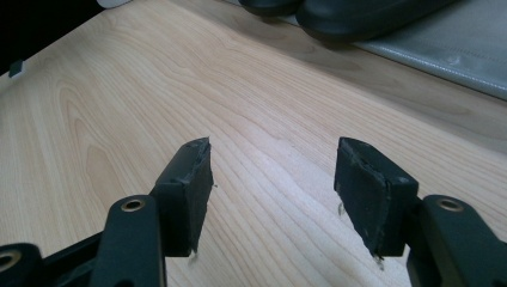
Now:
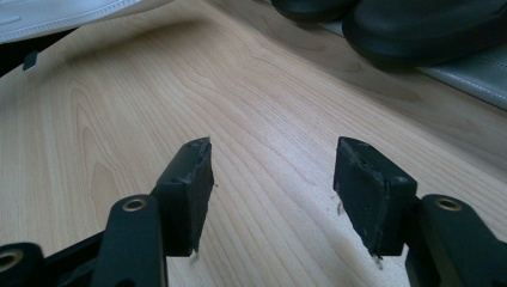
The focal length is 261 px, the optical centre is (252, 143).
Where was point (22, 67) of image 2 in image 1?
[8, 74]
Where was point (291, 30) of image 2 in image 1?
[257, 25]
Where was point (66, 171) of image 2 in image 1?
[61, 156]
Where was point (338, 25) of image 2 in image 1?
[294, 17]
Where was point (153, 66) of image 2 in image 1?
[137, 63]
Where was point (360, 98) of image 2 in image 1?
[314, 72]
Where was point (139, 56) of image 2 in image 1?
[123, 56]
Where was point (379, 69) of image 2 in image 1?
[329, 49]
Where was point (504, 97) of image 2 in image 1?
[417, 60]
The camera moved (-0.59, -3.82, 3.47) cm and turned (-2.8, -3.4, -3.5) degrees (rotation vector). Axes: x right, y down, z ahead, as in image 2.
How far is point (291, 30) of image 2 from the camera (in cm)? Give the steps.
Match in image 1: (257, 25)
Lens distortion: small
Corrected for the turn = (257, 25) rotated by (2.8, 3.4, 3.5) degrees = (281, 10)
Shift in y = 10 - 30 = -20 px
Pixels from centre = 10 - 143 = -133 px
Depth = (focal length · move down - pixels from centre · move ahead) / shift = (261 · (-3.82) - (-133) · 3.47) / (-20) = (-997.02 - (-461.51)) / (-20) = -535.51 / (-20) = 26.8 cm
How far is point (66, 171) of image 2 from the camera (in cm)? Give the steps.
Match in image 1: (61, 156)
Lens distortion: small
Corrected for the turn = (61, 156) rotated by (2.8, 3.4, 3.5) degrees = (84, 132)
Shift in y = 132 - 171 = -39 px
Pixels from centre = 132 - 143 = -11 px
Depth = (focal length · move down - pixels from centre · move ahead) / shift = (261 · (-3.82) - (-11) · 3.47) / (-39) = (-997.02 - (-38.17)) / (-39) = -958.85 / (-39) = 24.6 cm
